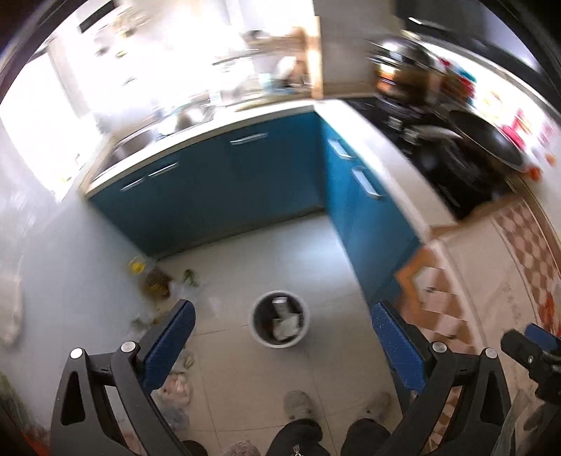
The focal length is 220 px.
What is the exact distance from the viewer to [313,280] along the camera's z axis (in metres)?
1.148

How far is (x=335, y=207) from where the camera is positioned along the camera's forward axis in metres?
1.046

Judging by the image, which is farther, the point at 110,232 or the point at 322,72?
the point at 110,232

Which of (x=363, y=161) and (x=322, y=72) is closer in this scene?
(x=363, y=161)

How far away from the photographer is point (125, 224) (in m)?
1.013

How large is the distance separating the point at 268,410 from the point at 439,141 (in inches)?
51.38

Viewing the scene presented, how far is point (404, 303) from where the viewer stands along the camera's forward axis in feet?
1.636

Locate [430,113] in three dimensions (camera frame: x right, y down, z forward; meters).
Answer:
(0.519, -0.426, 0.509)

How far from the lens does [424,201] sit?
406mm

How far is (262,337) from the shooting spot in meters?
0.814

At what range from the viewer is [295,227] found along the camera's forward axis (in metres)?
1.356

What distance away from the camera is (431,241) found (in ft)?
1.172

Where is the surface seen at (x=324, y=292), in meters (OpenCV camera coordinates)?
(0.233, 0.299, 1.099)

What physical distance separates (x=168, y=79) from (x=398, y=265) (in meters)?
1.299

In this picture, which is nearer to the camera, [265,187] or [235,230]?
[265,187]

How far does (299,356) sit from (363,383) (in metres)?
0.360

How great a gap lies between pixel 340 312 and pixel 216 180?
90.7cm

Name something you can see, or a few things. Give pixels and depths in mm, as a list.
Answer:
- pale tiled floor (266,253): 1291 mm
